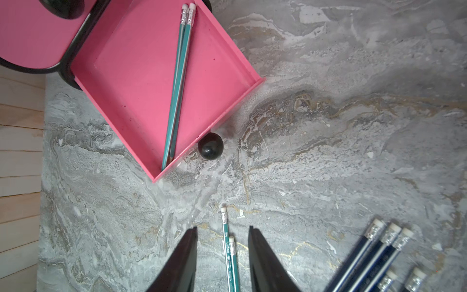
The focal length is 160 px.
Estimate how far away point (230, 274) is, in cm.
21.8
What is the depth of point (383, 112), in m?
0.165
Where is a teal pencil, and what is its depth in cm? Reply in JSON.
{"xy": [222, 209], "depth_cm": 22.4}
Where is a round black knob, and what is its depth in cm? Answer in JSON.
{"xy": [210, 144], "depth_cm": 18.3}
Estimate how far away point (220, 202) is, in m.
0.232
